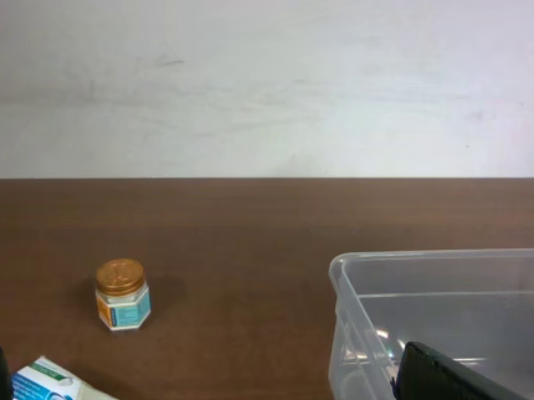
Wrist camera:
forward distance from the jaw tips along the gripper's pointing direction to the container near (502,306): 162 millimetres.
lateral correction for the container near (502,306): Right.
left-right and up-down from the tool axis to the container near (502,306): Right: 213 millimetres, down: 107 millimetres.
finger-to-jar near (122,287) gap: 239 millimetres.
